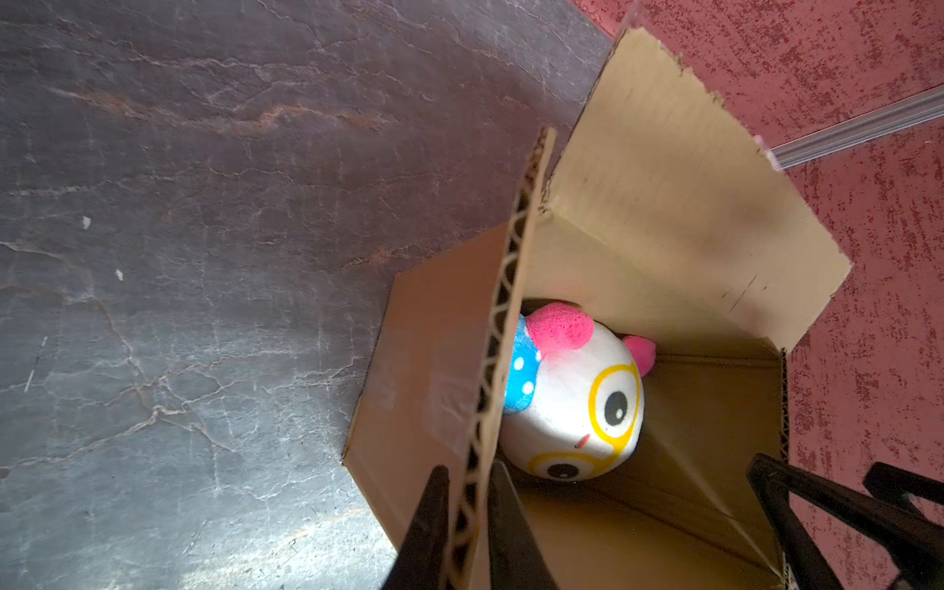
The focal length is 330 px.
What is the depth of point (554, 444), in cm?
22.2
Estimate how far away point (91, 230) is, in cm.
17.7
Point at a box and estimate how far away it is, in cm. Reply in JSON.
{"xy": [666, 232], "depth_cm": 16.5}
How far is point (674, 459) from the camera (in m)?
0.231
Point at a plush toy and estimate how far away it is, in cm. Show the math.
Location: (572, 421)
Edges: (557, 480), (591, 318)
Size in the image = sqrt((591 - 557)^2 + (480 - 318)^2) = 166 px
Actual size: about 11.2 cm
Distance = focal length * actual size / size in the image = 330 * 11.2 / 166 = 22.3 cm
